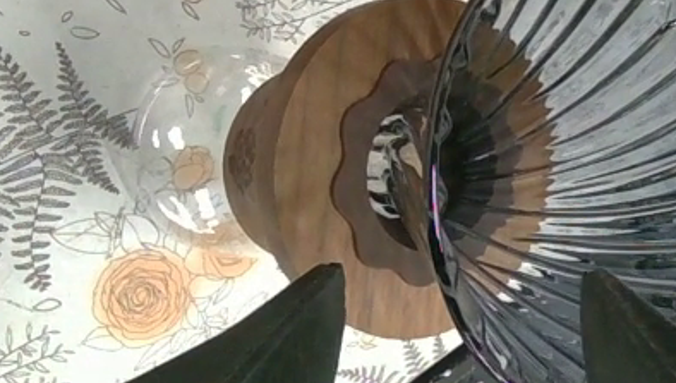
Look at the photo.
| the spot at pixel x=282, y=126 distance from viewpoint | 19 cm |
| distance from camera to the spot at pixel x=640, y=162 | 20 cm |
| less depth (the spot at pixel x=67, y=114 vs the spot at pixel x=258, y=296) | The spot at pixel x=67, y=114 |
